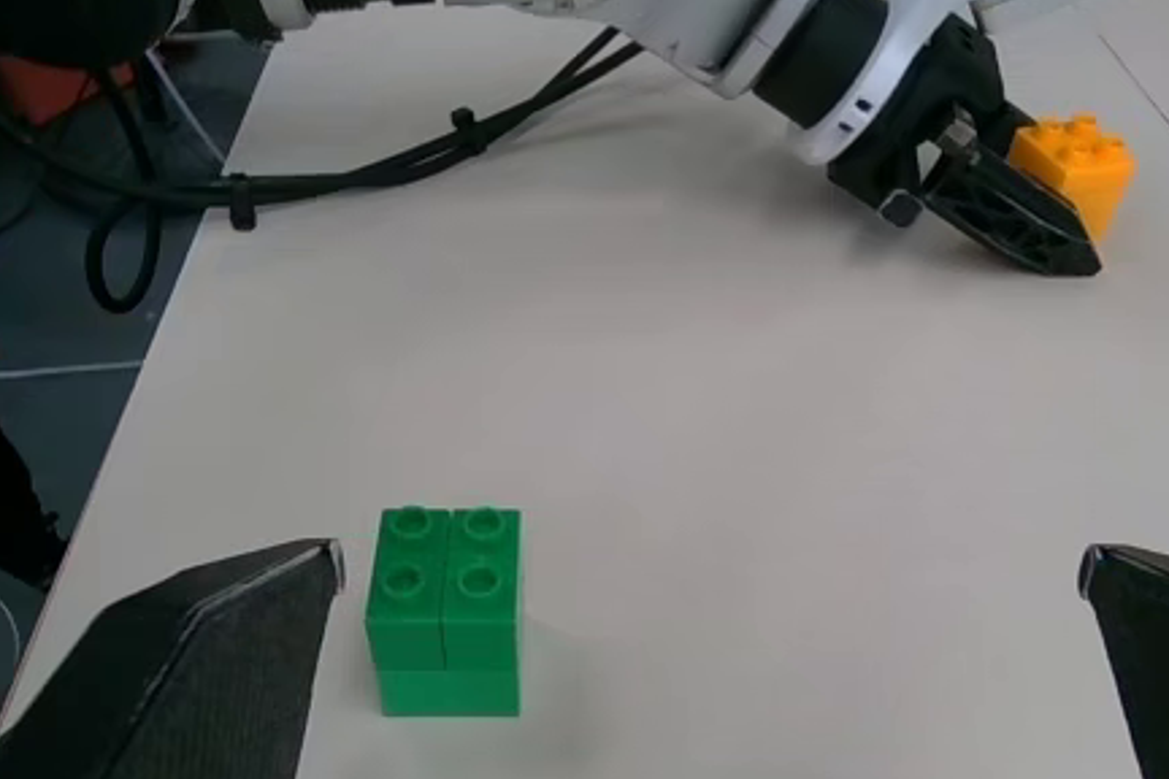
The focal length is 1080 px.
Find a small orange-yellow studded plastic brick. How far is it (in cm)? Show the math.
Position in the image: (1075, 158)
Opposite edges: (1036, 123), (1119, 201)
Size in pixels = √((1119 - 1036)² + (201 - 123)²) = 114 px
Actual size ≈ 4.1 cm
Distance from the camera = focal length · actual size / size in pixels = 1080 · 4.1 / 114 = 38.8 cm
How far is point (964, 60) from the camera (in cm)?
33.6
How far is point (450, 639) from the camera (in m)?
0.216
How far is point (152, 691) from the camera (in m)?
0.065
